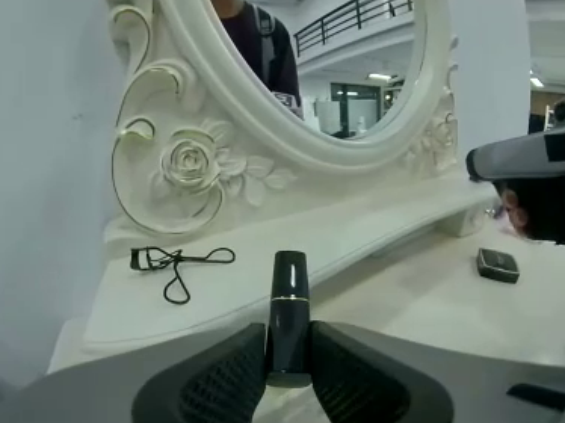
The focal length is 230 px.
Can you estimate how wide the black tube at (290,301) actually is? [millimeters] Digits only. 19
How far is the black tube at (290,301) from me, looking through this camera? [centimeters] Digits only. 10.8
